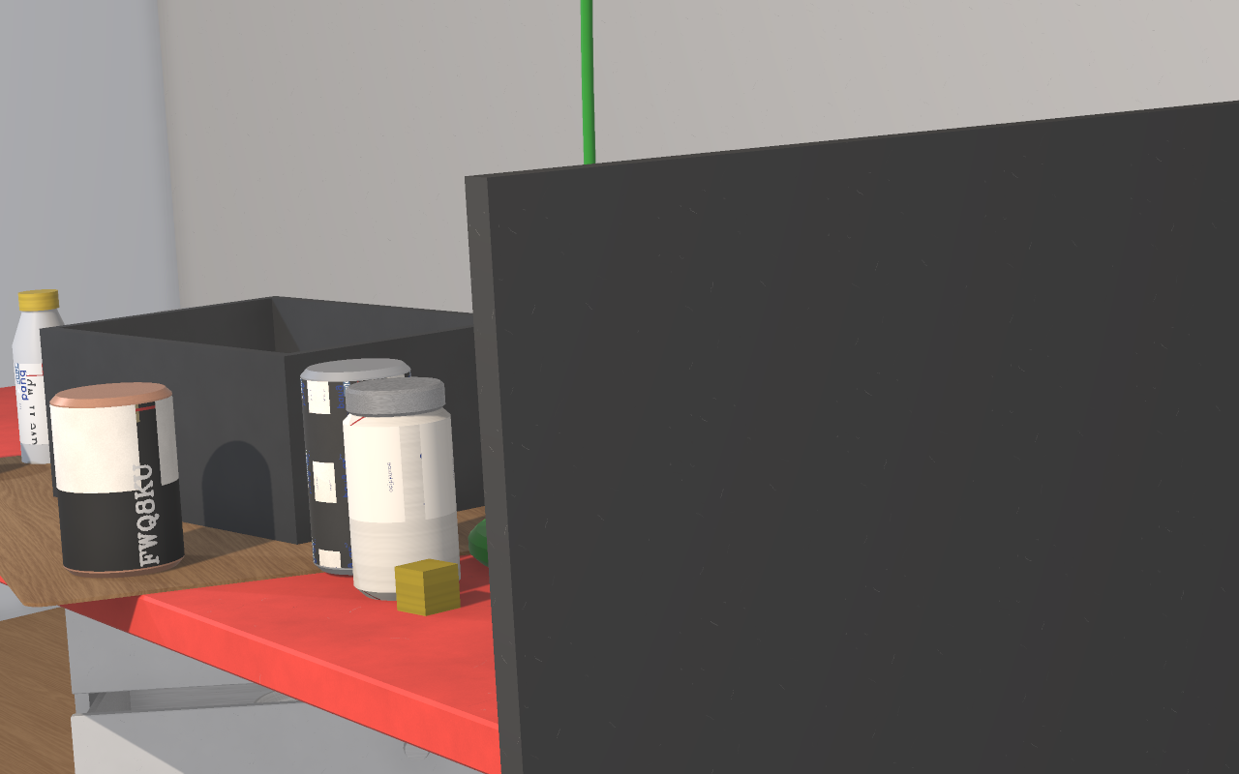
Question: So how far away from us is the spot at (441, 529) in this picture, in meters? Reply in plain English.
Answer: Close to 1.66m.

Question: In this image, is the spot at (412, 756) over 1.4m away from the camera?
Answer: yes

Question: Please report the distance between the lens and the block at (427, 587). Use meters. Reply in plain English.
Answer: 1.62m.

